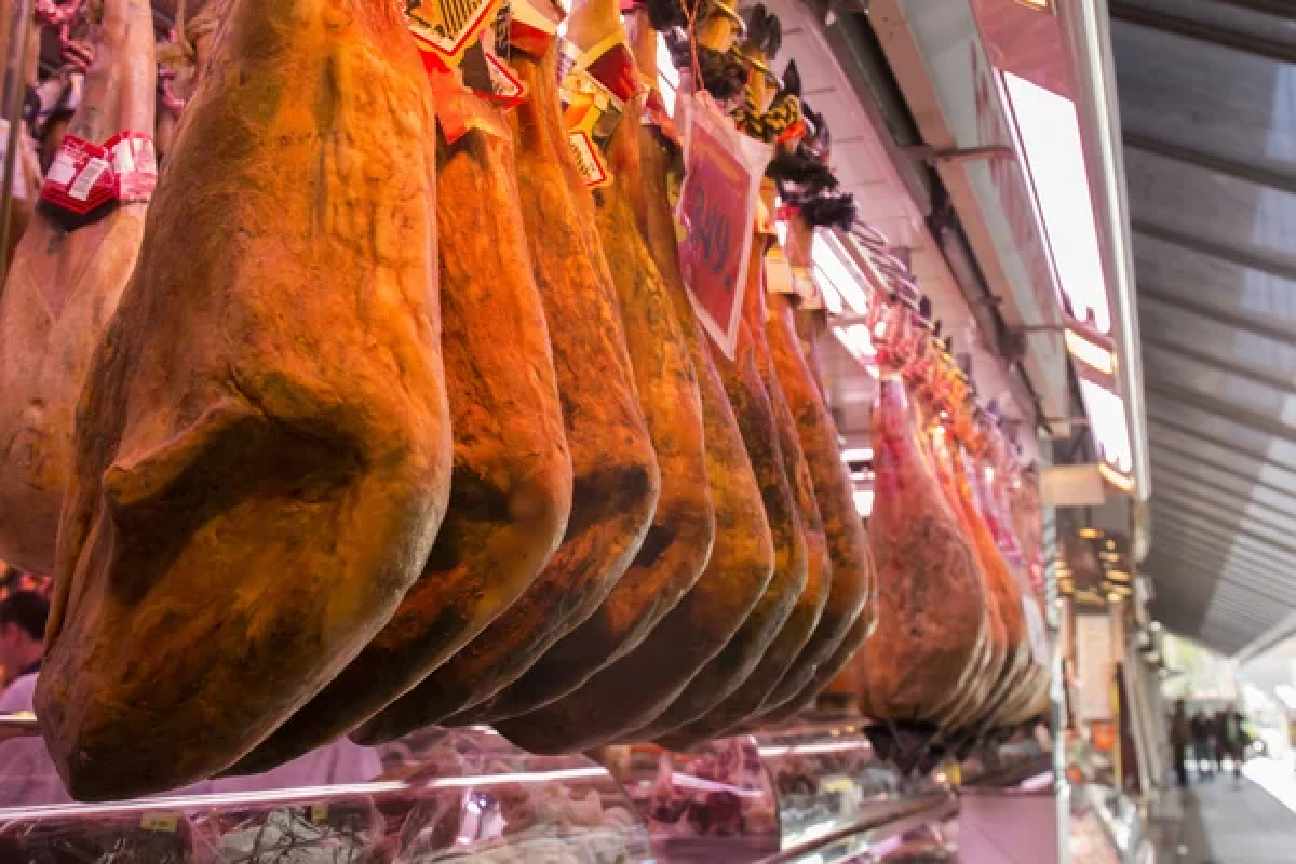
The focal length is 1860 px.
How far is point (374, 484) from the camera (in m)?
1.464
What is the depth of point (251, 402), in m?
1.448
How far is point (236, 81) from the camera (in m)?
1.559
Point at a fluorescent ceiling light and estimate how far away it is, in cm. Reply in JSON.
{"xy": [1063, 195], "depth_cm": 307.2}
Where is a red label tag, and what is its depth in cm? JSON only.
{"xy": [716, 225], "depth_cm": 211.8}
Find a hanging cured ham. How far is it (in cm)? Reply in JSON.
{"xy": [484, 452], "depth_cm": 159.0}
